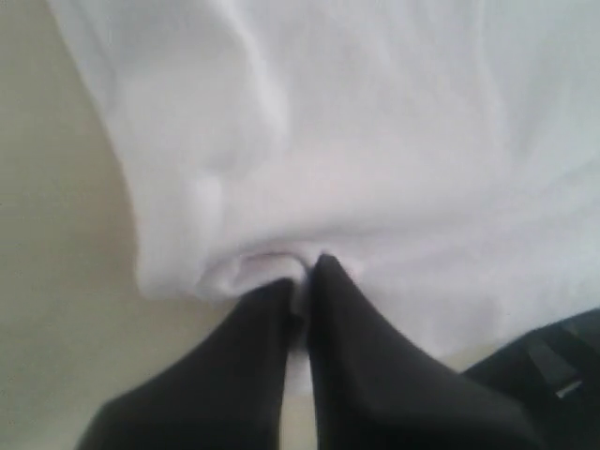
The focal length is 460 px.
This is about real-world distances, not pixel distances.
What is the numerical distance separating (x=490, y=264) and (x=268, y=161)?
103 millimetres

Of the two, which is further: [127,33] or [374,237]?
[374,237]

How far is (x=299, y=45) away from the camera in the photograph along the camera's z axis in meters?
0.104

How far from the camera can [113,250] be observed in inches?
3.87

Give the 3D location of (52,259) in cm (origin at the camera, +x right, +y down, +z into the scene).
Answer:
(-4.9, 1.1, 9.3)

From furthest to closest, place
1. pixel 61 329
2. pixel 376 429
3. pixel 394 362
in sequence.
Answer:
pixel 61 329, pixel 394 362, pixel 376 429

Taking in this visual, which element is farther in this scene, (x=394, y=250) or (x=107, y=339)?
(x=394, y=250)

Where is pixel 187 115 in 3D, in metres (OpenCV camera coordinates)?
(-0.024, -0.019, 0.099)

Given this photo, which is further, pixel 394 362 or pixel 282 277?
pixel 282 277

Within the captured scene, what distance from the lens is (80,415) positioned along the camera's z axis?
0.369ft

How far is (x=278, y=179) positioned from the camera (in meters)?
0.117

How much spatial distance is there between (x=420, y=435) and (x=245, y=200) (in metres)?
0.074

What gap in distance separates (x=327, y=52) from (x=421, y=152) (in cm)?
4.3

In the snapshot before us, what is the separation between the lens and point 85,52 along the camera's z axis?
8.4cm

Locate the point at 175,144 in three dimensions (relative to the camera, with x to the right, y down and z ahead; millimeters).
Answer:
(-26, -13, 100)

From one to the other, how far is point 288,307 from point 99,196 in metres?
0.047

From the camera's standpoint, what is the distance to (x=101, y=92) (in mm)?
88

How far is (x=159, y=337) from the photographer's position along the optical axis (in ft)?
0.370

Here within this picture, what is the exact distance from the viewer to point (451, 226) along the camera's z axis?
0.511 ft

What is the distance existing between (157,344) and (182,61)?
67 millimetres

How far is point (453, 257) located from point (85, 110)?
12.7 cm

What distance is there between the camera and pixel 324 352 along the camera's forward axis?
7.7cm

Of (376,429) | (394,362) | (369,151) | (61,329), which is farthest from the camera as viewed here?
(369,151)
